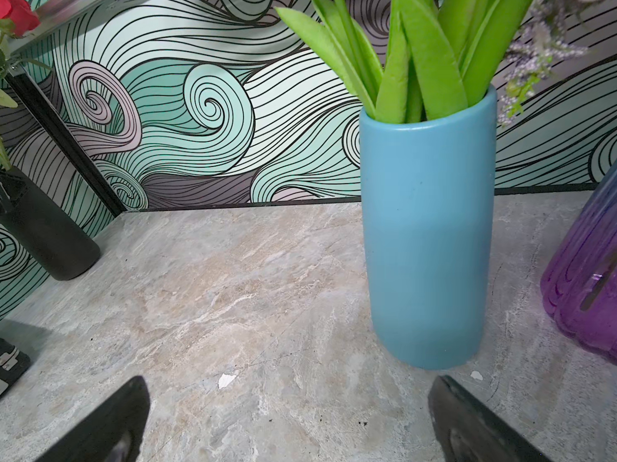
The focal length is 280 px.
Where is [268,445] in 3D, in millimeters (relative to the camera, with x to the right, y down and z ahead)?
(-38, 185, 254)

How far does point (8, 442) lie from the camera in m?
0.31

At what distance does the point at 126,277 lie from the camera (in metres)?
0.51

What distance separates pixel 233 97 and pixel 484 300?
468 millimetres

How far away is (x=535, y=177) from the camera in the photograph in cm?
43.7

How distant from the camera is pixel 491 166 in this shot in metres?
0.17

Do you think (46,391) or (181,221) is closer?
(46,391)

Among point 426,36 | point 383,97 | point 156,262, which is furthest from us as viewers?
point 156,262

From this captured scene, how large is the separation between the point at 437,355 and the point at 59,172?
870 millimetres

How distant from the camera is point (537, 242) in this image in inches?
13.84

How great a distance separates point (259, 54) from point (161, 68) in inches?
7.83

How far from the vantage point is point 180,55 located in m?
0.47

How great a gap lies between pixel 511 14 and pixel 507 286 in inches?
10.62

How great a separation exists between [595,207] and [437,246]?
142mm

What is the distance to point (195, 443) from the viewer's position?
0.27m

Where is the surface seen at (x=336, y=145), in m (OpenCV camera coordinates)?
(0.047, -0.140, 0.498)

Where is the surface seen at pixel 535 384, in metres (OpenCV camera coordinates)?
(0.187, 0.119, 0.248)

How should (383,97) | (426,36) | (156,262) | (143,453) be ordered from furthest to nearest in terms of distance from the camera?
1. (156,262)
2. (143,453)
3. (383,97)
4. (426,36)

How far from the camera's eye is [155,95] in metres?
0.53

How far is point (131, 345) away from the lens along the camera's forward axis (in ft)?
1.25

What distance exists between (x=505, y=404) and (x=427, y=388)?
2.23 inches

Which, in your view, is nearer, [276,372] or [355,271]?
[276,372]

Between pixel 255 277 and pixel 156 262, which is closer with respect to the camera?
pixel 255 277
